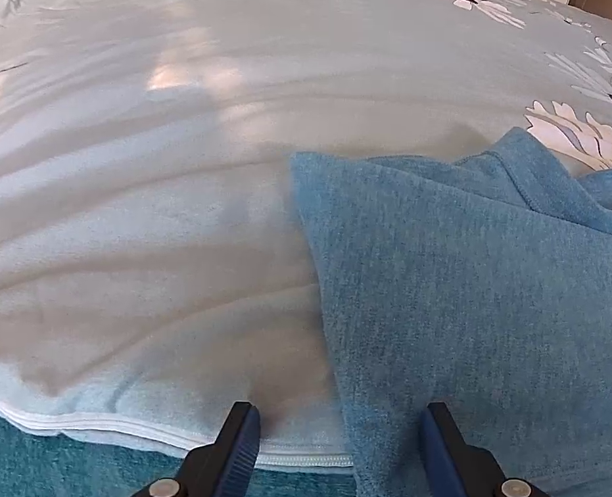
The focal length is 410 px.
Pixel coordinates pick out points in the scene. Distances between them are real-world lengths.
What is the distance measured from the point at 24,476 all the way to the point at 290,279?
138 millimetres

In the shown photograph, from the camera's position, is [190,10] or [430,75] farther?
[190,10]

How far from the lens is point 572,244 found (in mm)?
148

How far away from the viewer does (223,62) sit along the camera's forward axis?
29.9 cm

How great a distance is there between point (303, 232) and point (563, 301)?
0.109 metres

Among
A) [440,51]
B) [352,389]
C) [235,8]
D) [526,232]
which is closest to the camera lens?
[352,389]

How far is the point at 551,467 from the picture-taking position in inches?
3.95

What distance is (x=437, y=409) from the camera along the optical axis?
0.345ft

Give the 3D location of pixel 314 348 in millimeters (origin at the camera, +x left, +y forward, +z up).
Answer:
(-3, 132, -33)

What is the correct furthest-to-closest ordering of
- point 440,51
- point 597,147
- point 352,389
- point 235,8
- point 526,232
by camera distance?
1. point 235,8
2. point 440,51
3. point 597,147
4. point 526,232
5. point 352,389

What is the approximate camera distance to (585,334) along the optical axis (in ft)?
0.409

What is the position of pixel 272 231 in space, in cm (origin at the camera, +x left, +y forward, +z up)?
(1.4, 17.0, 0.7)

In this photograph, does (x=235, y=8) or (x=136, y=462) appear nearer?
(x=136, y=462)

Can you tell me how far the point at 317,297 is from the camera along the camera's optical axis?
14.5cm

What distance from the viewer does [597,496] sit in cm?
9.6

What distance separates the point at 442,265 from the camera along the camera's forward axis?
139 mm

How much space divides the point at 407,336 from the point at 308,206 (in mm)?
63

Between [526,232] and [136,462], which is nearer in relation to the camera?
[136,462]

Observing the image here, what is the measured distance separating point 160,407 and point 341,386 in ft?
0.193

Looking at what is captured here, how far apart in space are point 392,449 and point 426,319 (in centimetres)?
4.5

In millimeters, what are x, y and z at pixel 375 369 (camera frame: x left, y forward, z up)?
(-21, 118, -37)

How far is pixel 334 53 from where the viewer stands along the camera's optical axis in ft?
1.051

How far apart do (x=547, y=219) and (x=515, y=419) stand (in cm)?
9.1
